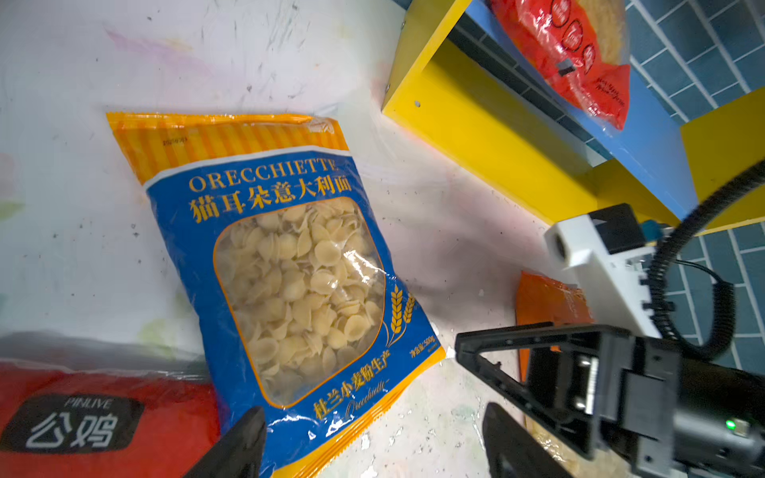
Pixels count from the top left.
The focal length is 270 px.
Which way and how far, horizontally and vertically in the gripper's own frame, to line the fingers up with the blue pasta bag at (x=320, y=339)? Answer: 37 mm to the left / 49 mm down
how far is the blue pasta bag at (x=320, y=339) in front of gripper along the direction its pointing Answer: 92 mm
